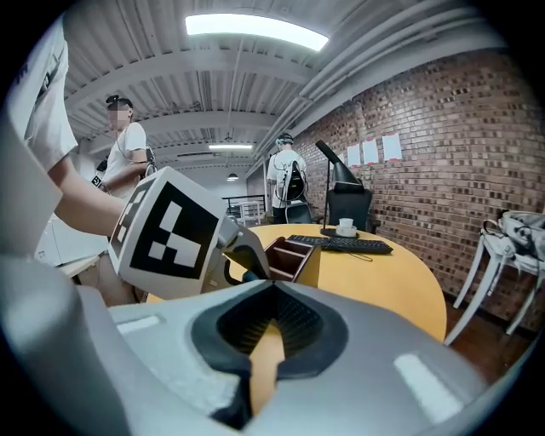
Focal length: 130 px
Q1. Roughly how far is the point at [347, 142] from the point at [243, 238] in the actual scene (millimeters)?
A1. 2156 millimeters

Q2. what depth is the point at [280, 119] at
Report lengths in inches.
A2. 93.5 inches

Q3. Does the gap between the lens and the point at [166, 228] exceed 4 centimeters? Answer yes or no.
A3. yes

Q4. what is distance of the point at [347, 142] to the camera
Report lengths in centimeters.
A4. 160.9 centimeters

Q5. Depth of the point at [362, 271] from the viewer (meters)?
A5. 0.334 meters

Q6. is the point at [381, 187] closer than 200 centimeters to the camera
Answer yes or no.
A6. yes

